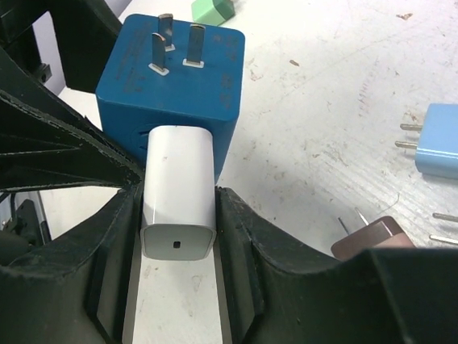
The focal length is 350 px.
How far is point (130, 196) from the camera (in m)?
0.126
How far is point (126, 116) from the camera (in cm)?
14.5
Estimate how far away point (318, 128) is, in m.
0.282
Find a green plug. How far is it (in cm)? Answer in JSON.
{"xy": [214, 5], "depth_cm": 40.3}
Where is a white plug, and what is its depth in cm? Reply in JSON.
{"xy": [178, 216], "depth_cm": 11.8}
